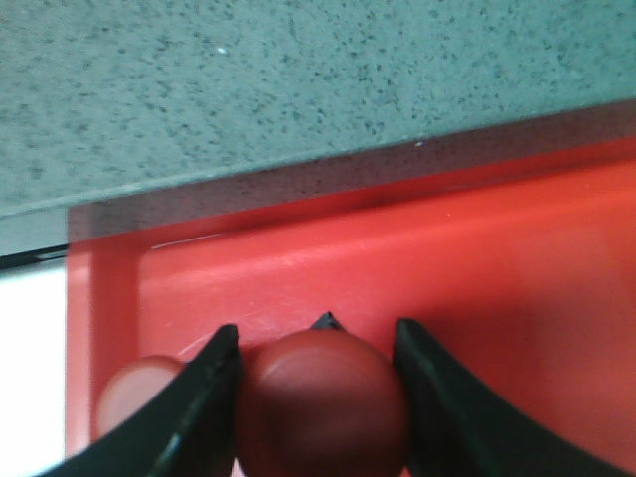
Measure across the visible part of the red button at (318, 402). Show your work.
Actual span ~ 3.2 cm
Edges: (238, 402), (404, 402)
Apparent span = 404 - 238 = 166 px
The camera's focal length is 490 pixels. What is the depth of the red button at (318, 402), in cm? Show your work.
Depth = focal length * actual span / apparent span = 490 * 3.2 / 166 = 9.4 cm
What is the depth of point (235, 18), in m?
0.199
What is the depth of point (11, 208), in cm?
18.0
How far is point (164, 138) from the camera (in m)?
0.185
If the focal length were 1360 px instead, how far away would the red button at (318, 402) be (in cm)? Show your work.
Depth = focal length * actual span / apparent span = 1360 * 3.2 / 166 = 26.2 cm
